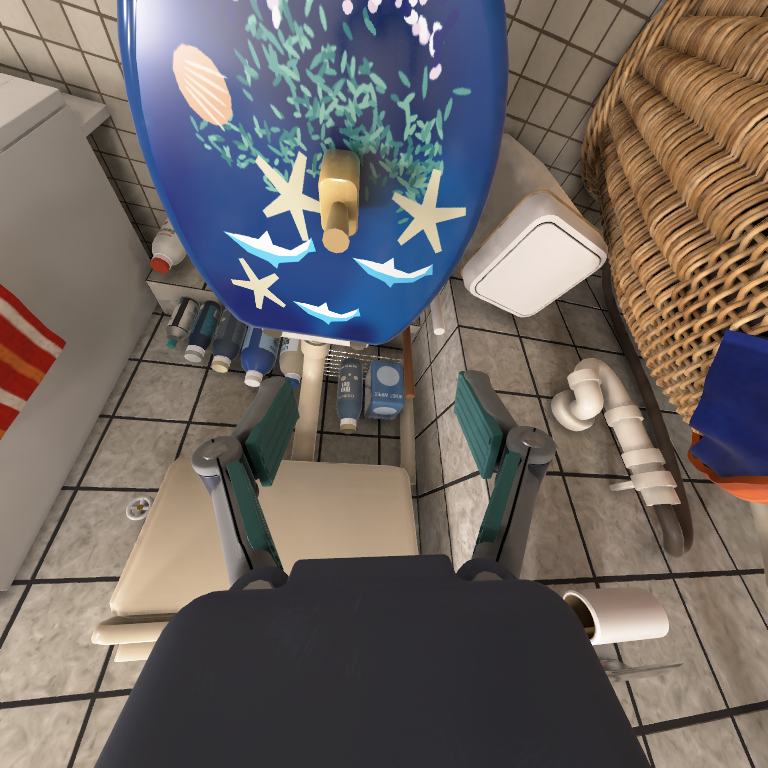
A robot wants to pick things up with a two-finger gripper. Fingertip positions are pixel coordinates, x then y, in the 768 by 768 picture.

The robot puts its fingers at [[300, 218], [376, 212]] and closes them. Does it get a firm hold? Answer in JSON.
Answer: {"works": true}

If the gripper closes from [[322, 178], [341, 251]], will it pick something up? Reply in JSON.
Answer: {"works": true}

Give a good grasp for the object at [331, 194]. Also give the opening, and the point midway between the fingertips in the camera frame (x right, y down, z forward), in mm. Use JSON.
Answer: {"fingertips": [[313, 215], [363, 220]], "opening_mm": 43, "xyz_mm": [-39, -144, 246]}

